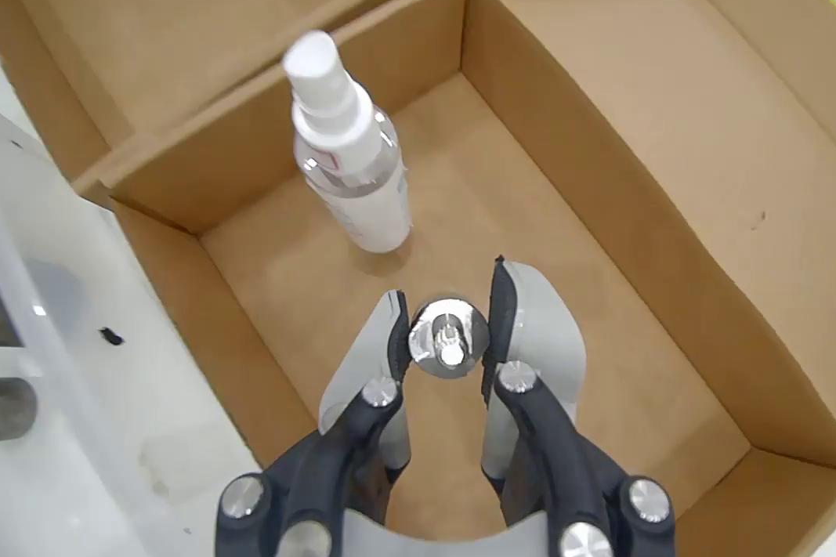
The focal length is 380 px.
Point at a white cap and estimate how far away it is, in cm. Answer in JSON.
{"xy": [323, 82], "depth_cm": 9.9}
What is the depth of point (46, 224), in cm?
23.0
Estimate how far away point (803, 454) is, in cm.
18.6
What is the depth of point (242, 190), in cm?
22.1
